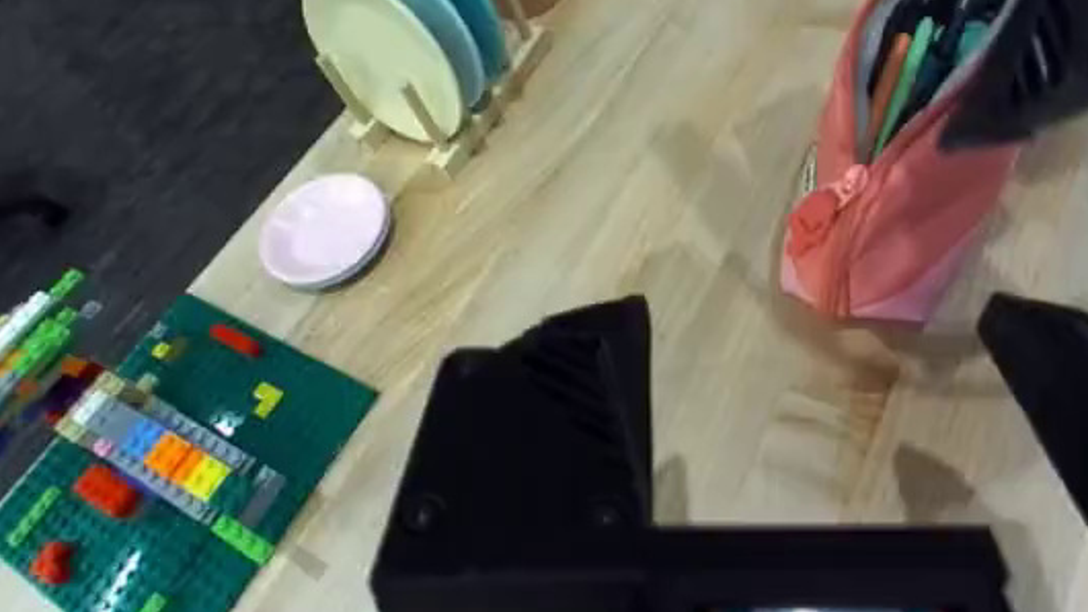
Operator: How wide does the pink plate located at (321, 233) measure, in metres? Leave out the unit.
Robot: 0.080
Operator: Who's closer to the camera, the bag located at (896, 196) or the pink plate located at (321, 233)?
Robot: bag
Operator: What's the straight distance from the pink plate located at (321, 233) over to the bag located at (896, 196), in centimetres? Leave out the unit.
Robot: 33.6
